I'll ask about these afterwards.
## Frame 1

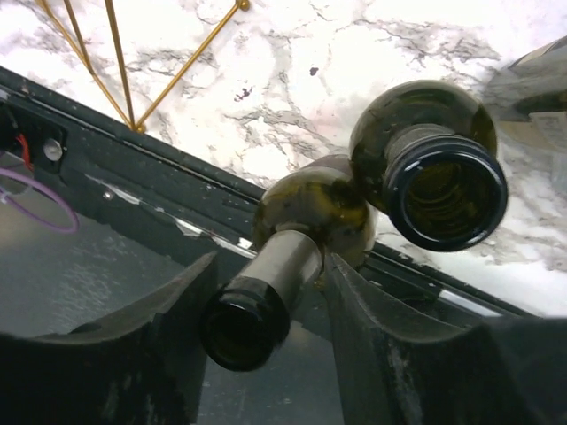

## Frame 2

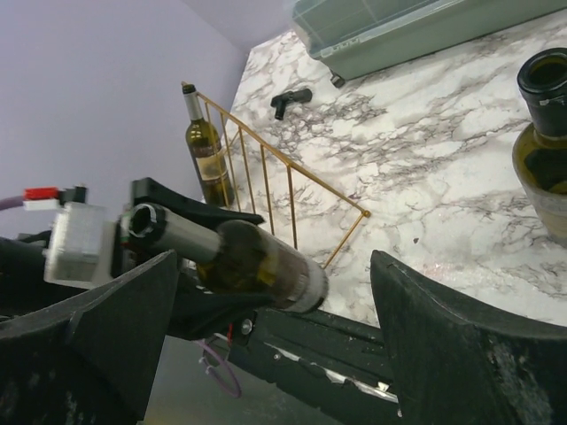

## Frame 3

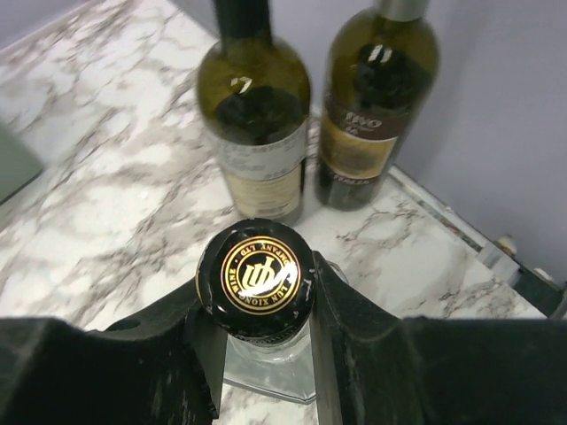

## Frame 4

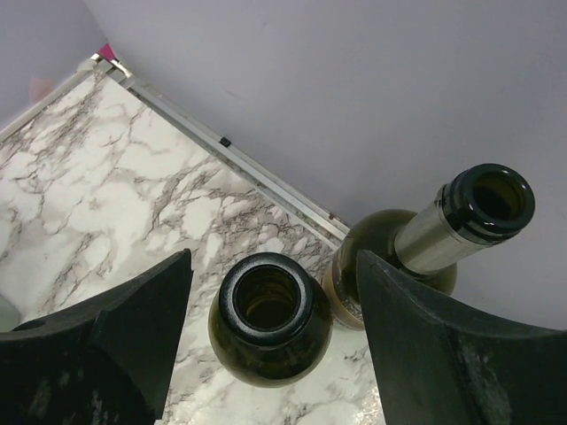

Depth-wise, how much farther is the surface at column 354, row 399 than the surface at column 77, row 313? approximately 272 millimeters
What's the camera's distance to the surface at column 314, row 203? approximately 463 millimeters
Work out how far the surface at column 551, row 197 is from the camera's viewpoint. approximately 226 millimeters
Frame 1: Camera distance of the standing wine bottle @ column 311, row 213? approximately 177 millimeters
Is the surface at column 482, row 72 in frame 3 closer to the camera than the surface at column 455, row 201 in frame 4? nope
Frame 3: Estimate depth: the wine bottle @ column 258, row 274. approximately 108 millimeters
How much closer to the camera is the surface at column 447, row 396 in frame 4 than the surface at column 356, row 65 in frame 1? 278 millimeters
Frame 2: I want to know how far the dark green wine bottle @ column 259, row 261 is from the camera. approximately 308 millimeters
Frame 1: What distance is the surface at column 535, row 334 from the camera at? approximately 33 millimeters
